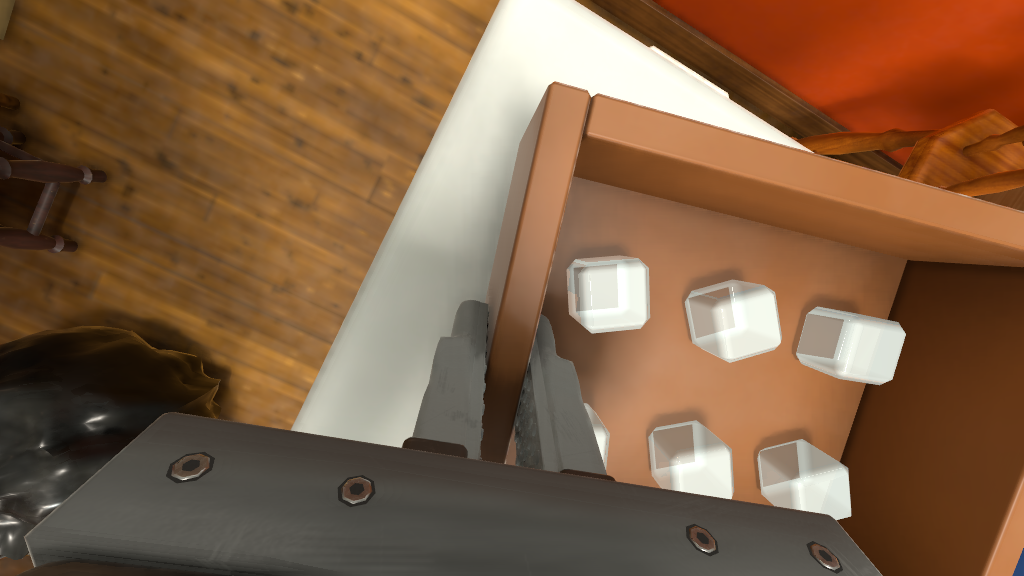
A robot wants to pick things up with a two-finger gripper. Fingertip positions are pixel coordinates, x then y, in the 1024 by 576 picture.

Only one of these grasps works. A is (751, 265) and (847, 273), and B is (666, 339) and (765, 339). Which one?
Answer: B

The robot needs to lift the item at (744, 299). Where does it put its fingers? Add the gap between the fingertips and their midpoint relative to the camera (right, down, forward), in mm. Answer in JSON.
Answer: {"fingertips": [[677, 264], [762, 359]], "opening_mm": 60, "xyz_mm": [90, 11, 172]}

